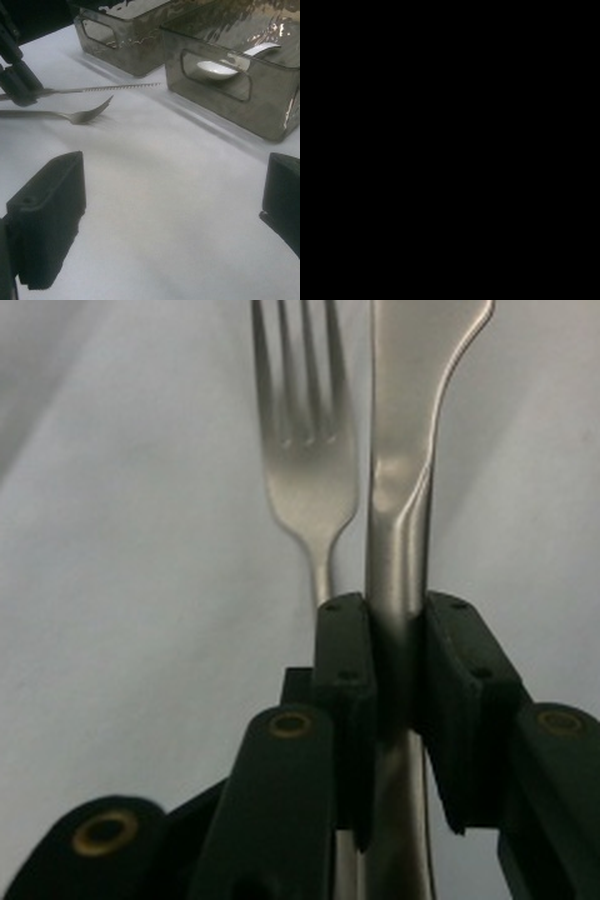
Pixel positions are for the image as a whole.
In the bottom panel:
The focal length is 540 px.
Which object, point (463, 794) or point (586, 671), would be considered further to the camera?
point (586, 671)

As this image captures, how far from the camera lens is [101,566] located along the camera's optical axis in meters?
0.144

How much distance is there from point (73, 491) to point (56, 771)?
7.1 centimetres

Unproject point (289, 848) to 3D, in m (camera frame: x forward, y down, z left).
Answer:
(0.049, 0.022, 0.001)

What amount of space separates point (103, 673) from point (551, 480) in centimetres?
12.6

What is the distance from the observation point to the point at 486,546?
0.452 feet

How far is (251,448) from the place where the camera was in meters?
0.143

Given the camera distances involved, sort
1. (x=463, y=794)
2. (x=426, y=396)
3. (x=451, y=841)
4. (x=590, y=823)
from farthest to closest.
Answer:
(x=451, y=841)
(x=426, y=396)
(x=463, y=794)
(x=590, y=823)

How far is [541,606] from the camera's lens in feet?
0.447

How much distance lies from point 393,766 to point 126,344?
126 mm

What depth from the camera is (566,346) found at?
0.138 metres

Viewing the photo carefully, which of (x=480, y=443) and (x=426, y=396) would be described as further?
(x=480, y=443)

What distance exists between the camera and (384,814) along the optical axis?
0.084 metres

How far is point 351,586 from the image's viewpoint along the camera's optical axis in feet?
0.459

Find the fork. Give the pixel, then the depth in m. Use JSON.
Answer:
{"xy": [310, 439], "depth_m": 0.141}

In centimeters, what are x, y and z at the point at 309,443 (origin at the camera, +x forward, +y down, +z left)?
(14.1, -4.1, -0.3)

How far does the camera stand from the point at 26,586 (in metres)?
0.145

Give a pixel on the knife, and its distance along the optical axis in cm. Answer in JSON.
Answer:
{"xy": [405, 488], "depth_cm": 8.8}
